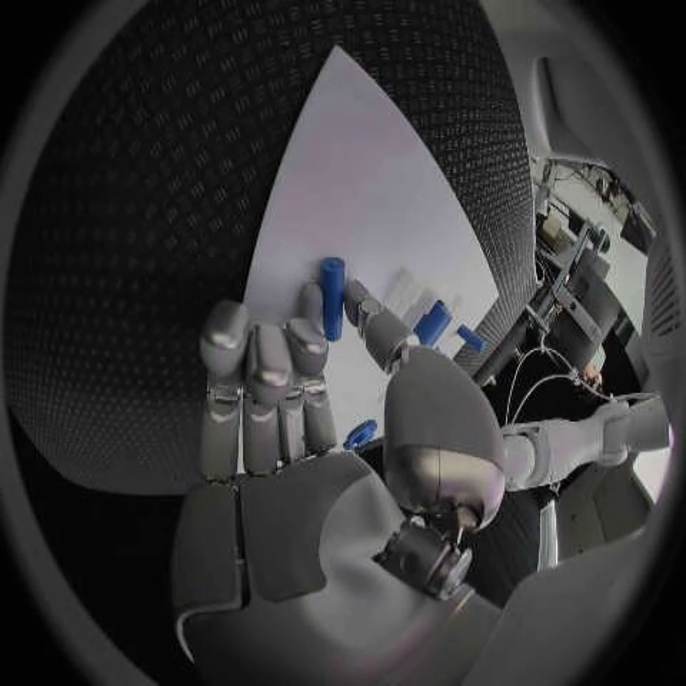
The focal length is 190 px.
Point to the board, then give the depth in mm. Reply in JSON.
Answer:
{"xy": [359, 173], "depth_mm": 92}

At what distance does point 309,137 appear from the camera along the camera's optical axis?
7.1 centimetres

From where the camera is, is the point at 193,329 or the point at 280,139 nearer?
the point at 280,139

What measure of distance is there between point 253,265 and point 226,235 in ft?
0.067

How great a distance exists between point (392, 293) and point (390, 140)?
98mm

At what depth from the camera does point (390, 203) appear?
0.110m

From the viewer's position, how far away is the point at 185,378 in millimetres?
125

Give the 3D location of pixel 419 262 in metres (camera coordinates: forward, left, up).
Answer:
(0.153, -0.071, 0.056)

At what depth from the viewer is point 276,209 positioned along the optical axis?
0.283 ft

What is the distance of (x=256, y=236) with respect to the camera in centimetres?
9.5

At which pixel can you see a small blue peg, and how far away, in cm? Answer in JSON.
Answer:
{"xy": [333, 297], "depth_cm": 12.9}

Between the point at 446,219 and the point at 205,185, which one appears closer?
the point at 205,185

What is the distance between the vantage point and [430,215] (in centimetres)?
12.7

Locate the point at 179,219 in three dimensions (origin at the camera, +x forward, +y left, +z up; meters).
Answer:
(0.070, 0.080, 0.050)

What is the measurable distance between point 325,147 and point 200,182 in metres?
0.062

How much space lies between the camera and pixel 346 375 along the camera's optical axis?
0.208 metres

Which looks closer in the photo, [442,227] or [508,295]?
[442,227]

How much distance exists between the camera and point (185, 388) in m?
0.130

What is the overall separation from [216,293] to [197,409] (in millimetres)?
106
